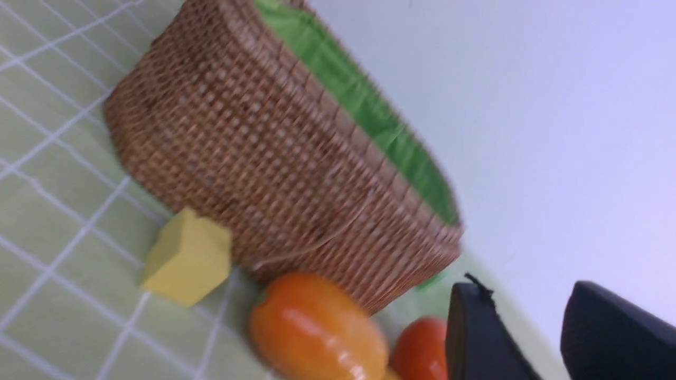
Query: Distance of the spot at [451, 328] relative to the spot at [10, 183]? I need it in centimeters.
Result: About 23.4 centimeters.
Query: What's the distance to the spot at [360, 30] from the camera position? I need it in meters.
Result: About 0.709 meters.
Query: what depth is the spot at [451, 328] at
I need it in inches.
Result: About 4.5 inches.
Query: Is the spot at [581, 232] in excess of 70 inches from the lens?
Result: No.
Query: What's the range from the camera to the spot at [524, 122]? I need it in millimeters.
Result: About 780 millimeters.
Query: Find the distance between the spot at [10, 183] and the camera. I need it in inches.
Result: About 9.5 inches.
